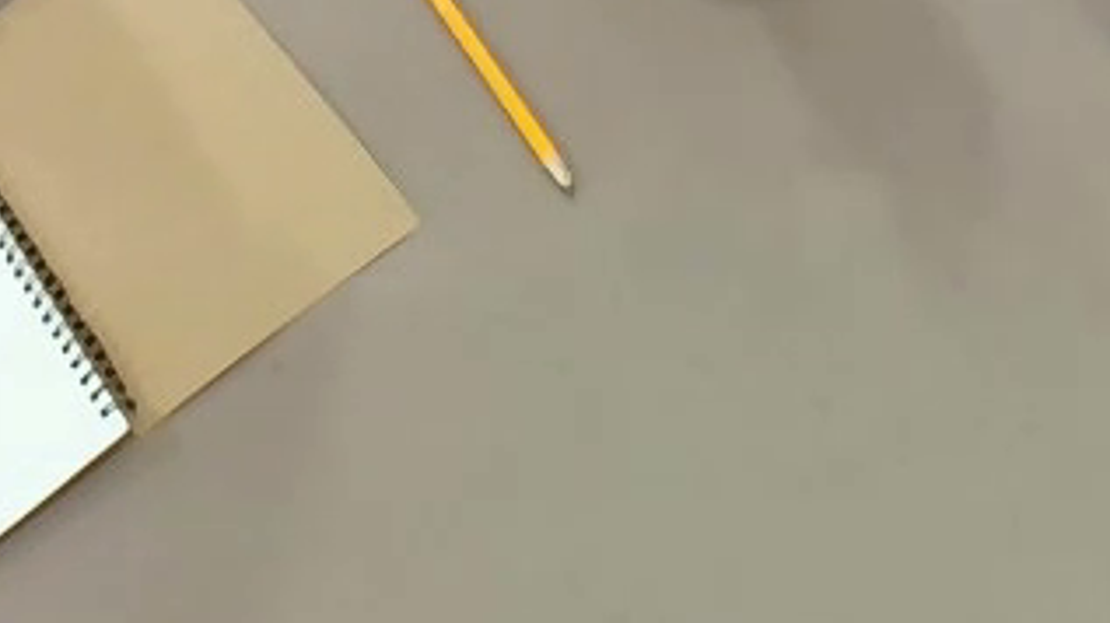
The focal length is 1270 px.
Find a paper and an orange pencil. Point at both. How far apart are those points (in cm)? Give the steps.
Paper: at (201, 197), depth ~ 50.9 cm
Orange pencil: at (533, 134), depth ~ 49.0 cm
Gap across the image ~ 13.6 cm
Depth gap = 50.9 - 49.0 = 1.9 cm
Total distance = sqrt(gap across the image**2 + depth gap**2) = sqrt(13.6**2 + 1.9**2) = 13.7 cm
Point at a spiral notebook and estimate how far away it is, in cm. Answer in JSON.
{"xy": [61, 229], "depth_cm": 51.7}
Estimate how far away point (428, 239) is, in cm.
49.3
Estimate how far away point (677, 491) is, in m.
0.458
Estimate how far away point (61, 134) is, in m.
0.526
